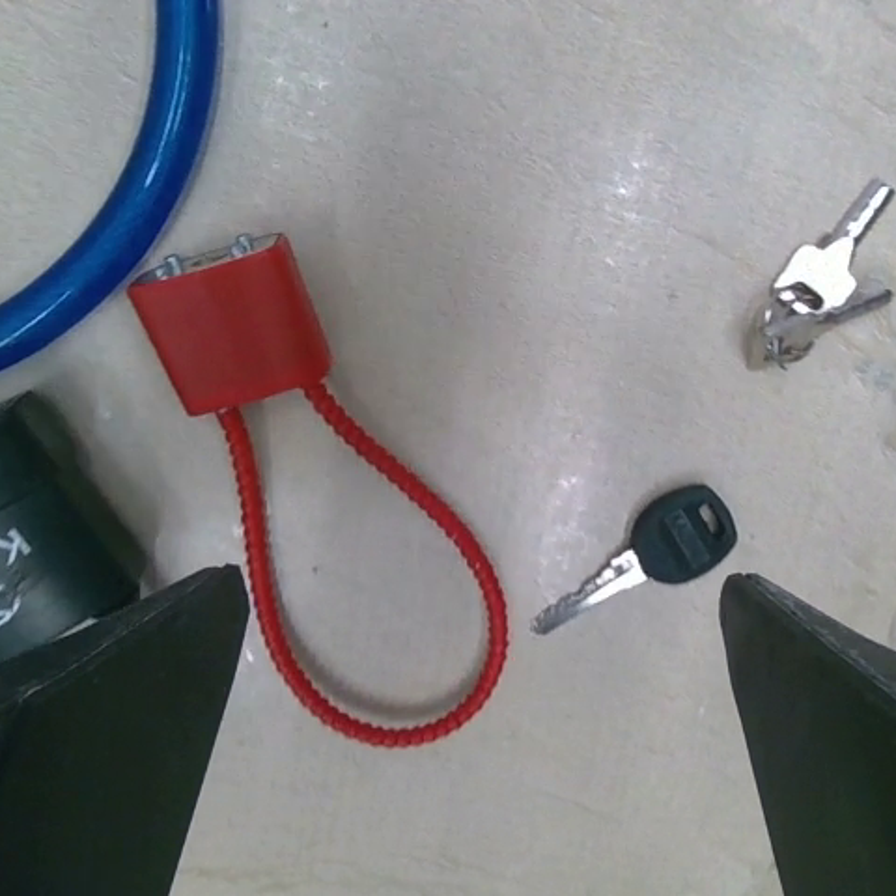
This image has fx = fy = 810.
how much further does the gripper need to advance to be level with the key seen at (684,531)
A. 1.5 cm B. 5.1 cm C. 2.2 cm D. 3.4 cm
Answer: B
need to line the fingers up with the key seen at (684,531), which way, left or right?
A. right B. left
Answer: A
